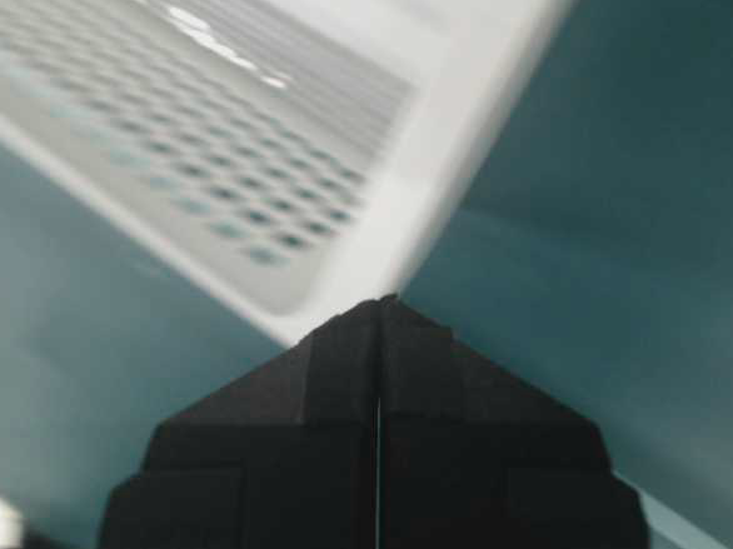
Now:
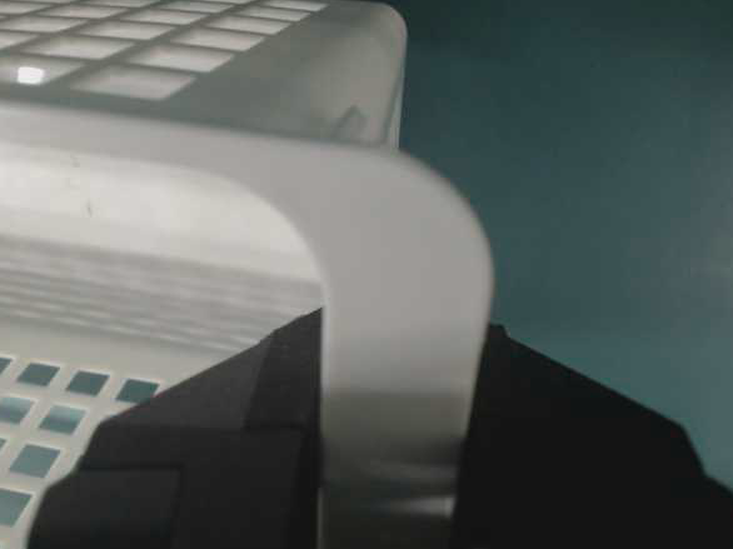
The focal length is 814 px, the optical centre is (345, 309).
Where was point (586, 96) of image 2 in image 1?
[609, 86]
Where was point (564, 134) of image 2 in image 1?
[586, 109]
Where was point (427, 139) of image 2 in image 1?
hidden
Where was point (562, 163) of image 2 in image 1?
[578, 130]
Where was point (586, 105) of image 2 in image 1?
[607, 92]
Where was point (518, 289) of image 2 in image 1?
[516, 218]
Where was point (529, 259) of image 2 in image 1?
[532, 197]
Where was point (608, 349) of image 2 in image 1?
[564, 290]
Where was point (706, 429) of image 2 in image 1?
[614, 383]
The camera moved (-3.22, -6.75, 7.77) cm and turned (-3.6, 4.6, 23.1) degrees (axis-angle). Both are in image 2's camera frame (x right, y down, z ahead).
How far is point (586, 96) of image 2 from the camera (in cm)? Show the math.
In image 1: (609, 86)
Lens distortion: small
Corrected for the turn = (609, 86) rotated by (3.6, -4.6, -23.1) degrees = (427, -38)
Shift in x = 427 − 586 = -159 px
Pixels from centre = 427 − 345 = 82 px
Depth = (focal length × move right − pixels from centre × move ahead) / shift = (814 × (-3.22) − 82 × 7.77) / (-159) = (-2621.08 − 637.14) / (-159) = -3258.22 / (-159) = 20.5 cm
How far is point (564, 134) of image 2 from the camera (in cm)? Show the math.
In image 1: (586, 109)
Lens distortion: small
Corrected for the turn = (586, 109) rotated by (3.6, -4.6, -23.1) degrees = (415, -8)
Shift in x = 415 − 564 = -149 px
Pixels from centre = 415 − 345 = 70 px
Depth = (focal length × move right − pixels from centre × move ahead) / shift = (814 × (-3.22) − 70 × 7.77) / (-149) = (-2621.08 − 543.9) / (-149) = -3164.98 / (-149) = 21.2 cm
